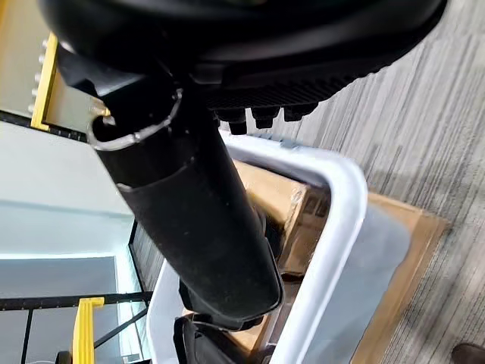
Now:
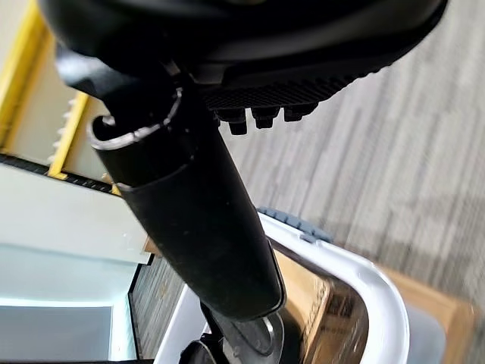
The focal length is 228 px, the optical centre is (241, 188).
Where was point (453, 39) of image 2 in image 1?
out of view
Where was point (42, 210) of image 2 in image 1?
[31, 165]
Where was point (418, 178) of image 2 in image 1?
[404, 109]
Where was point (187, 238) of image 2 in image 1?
on the gripper
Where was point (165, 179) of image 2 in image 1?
on the gripper
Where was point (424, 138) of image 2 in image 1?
[414, 68]
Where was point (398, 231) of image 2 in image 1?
[380, 162]
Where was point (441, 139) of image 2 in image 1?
[430, 68]
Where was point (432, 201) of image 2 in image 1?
[414, 130]
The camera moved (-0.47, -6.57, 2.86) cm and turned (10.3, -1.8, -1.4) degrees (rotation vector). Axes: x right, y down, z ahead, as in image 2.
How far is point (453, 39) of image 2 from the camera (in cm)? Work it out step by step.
Same point in image 1: out of view, so can't triangulate
Depth ~ 68.1 cm
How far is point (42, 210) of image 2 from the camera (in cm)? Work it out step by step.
Same point in image 1: (31, 165)
Lens distortion: small
With the camera's turn undone = (31, 165) rotated by (-10.3, 1.8, 1.4) degrees = (45, 201)
Disparity in y = 201 - 210 = -9 px, too small to triangulate
Depth ~ 183.2 cm
